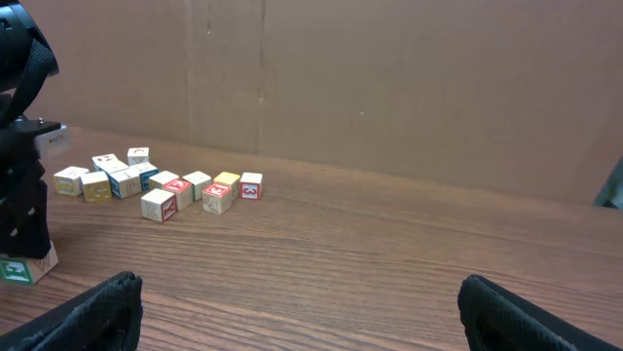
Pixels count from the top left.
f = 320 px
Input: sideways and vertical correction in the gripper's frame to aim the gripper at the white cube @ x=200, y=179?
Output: Move 0.160 meters to the left and 0.126 meters down.
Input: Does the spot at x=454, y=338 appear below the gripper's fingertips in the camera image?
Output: Yes.
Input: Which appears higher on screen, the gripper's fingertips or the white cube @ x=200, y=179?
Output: In the picture, the white cube @ x=200, y=179 appears higher than the gripper's fingertips.
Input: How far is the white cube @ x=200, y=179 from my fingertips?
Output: About 0.397 meters straight-line.
